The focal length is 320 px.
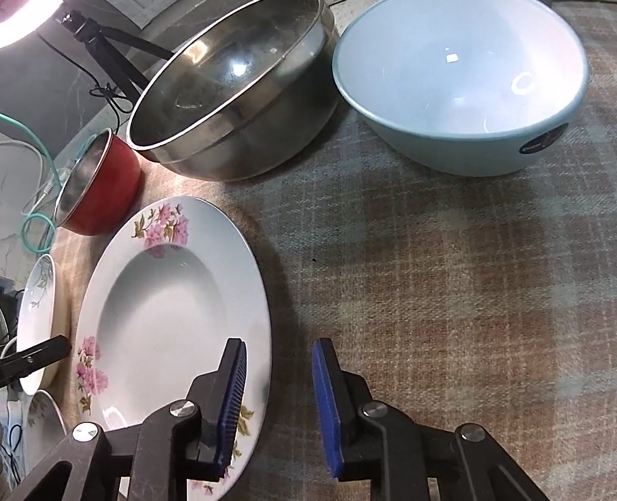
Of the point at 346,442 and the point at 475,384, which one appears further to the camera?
the point at 475,384

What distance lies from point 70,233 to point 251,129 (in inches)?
14.52

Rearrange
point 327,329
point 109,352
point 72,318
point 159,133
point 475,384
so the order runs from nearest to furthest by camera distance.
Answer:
point 475,384, point 327,329, point 159,133, point 109,352, point 72,318

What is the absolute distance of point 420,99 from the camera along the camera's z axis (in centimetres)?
13.5

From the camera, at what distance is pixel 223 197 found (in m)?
0.214

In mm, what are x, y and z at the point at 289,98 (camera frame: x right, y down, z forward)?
(-7, -68, 133)

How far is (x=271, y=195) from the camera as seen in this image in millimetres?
194

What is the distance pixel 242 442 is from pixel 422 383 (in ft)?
0.267

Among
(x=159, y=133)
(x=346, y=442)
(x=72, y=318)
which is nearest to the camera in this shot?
(x=346, y=442)

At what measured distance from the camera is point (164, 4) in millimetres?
377

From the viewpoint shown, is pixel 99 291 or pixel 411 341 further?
pixel 99 291

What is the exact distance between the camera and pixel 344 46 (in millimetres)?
126

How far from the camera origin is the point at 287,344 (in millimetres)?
156

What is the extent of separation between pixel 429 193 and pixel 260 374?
0.115m

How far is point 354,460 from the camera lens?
65mm

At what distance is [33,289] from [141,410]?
1.037 feet

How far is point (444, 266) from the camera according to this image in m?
0.136

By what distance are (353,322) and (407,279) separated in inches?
1.26

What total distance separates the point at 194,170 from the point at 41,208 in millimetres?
488

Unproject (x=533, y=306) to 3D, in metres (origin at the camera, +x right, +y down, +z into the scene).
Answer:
(0.097, 0.022, 0.112)

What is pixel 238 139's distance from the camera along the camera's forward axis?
0.141m

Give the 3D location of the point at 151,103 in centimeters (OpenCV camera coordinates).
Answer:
(-10.8, -10.6, 19.3)

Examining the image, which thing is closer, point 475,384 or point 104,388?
point 475,384
